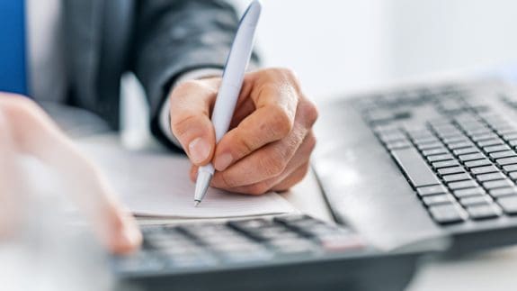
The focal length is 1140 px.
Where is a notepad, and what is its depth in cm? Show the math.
Location: (173, 186)
Endpoints: (80, 145), (294, 210)
Apparent size = sqrt((294 - 80)^2 + (210 - 145)^2) = 224 px
Real size: about 15.0 cm
Distance = focal length * real size / apparent size = 1140 * 15.0 / 224 = 76.3 cm
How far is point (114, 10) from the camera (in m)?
1.017
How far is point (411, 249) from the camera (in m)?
0.601
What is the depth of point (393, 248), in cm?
60.3
